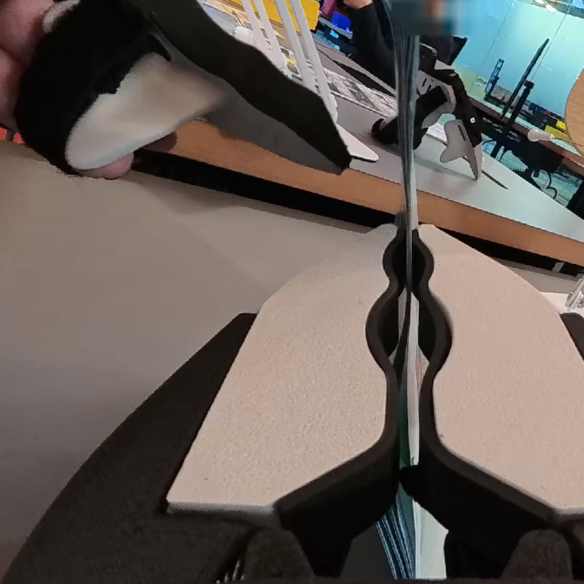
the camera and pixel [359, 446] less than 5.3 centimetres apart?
No
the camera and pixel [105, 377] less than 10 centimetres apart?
No
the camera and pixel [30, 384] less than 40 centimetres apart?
Yes
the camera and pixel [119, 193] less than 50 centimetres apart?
Yes
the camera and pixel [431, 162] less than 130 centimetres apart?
Yes
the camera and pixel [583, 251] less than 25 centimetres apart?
No
